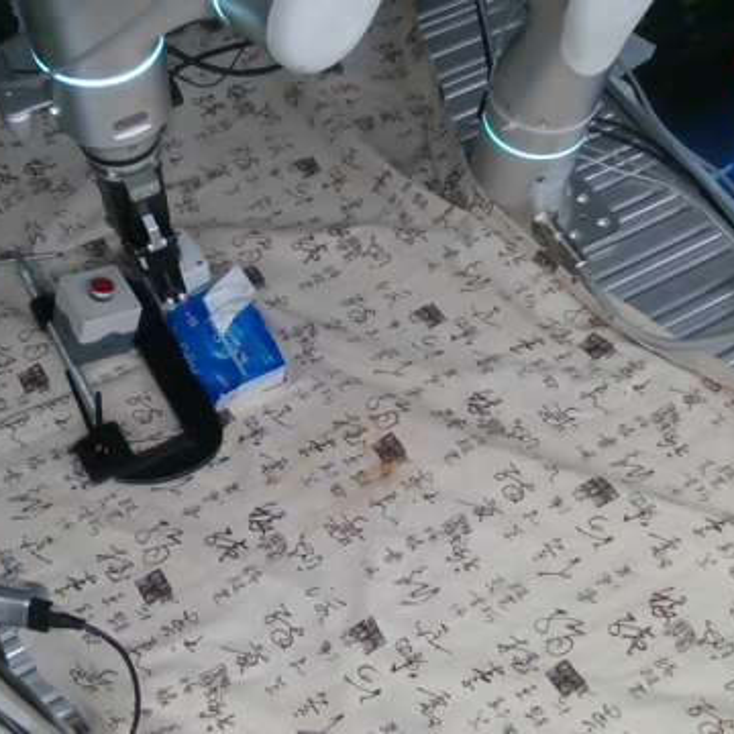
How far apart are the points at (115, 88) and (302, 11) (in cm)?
16.7
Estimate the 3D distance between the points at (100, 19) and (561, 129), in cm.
59.5
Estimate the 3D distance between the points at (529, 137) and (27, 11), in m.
0.615
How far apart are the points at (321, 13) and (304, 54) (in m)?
0.032
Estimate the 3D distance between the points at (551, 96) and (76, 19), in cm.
56.6
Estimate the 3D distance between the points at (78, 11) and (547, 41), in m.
0.526
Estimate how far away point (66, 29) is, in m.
0.655
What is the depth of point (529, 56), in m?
0.994
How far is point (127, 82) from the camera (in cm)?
71.4
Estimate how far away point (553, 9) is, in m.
0.921
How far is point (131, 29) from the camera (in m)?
0.672
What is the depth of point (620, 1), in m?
0.901
